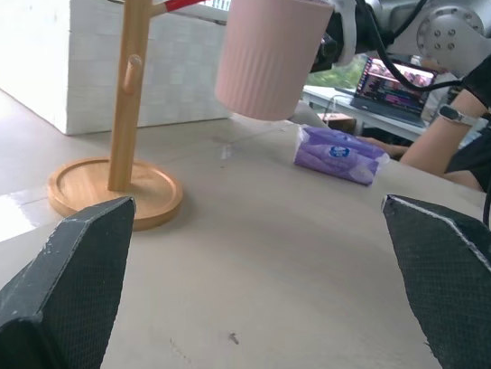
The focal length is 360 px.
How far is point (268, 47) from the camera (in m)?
0.32
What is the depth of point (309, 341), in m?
0.23
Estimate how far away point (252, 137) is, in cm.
60.9
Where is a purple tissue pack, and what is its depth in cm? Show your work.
Pixel: (328, 151)
Edge pixels: (298, 142), (379, 165)
Size in pixels = √((379 − 298)² + (165 − 142)²) = 84 px
Real size ≈ 12.0 cm
Distance = focal length × real size / size in pixels = 360 × 12.0 / 84 = 51.4 cm
